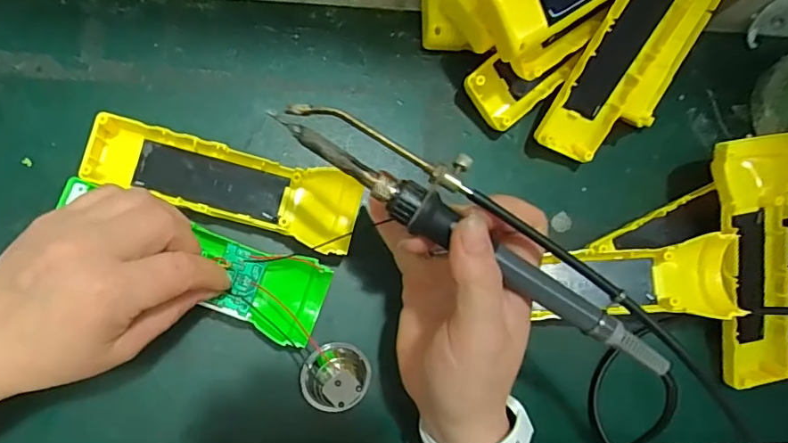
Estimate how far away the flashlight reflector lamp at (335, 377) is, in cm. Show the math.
Opposite edges: (299, 377), (370, 377)
Real size ≈ 4.3 cm
Apparent size = 370 - 299 = 71 px
Focal length ≈ 510 px
Distance from the camera = focal length × real size / apparent size = 510 × 4.3 / 71 = 30.9 cm
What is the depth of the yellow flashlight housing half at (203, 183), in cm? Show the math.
Opposite edges: (88, 137), (356, 219)
Real size ≈ 17.2 cm
Apparent size = √((356 - 88)² + (219 - 137)²) = 280 px
Distance from the camera = focal length × real size / apparent size = 510 × 17.2 / 280 = 31.3 cm
